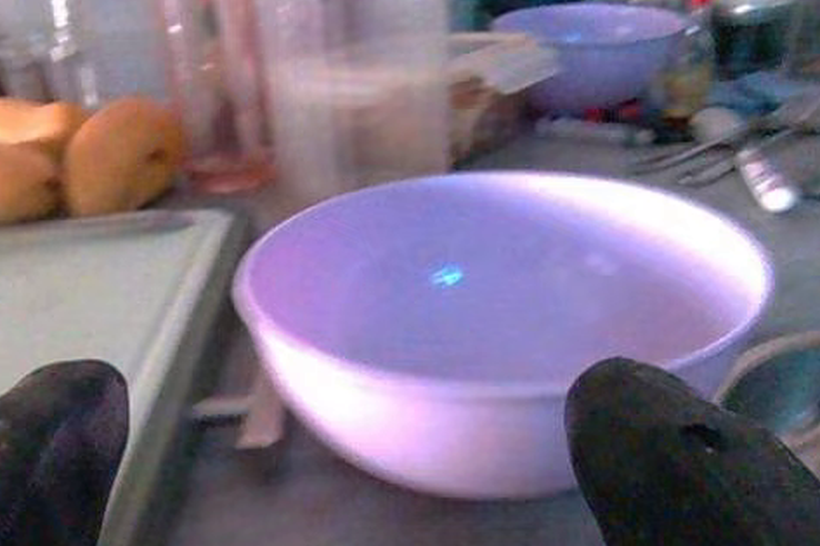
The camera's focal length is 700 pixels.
1. how wide would u say the lilac bowl located at (494, 325) is
Roughly is fine. Reply in plain English.
The lilac bowl located at (494, 325) has a width of 111 mm.
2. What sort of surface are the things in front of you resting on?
They are resting on a cluttered grey surface.
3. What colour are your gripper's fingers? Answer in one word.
Black
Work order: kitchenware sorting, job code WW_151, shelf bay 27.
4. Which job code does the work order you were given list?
WW_151
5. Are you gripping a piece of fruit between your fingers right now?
No, there is no fruit between my fingers.
